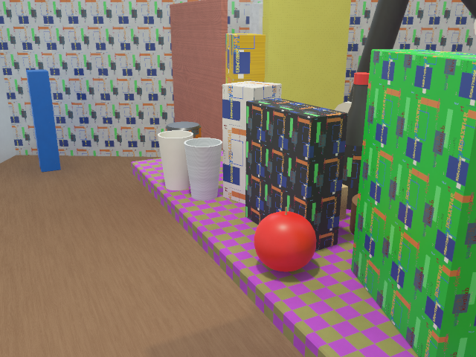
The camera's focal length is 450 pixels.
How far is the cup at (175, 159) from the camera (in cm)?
90.8
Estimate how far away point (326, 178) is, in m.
0.614
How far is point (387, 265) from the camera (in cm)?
48.9
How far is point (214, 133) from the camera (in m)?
2.675
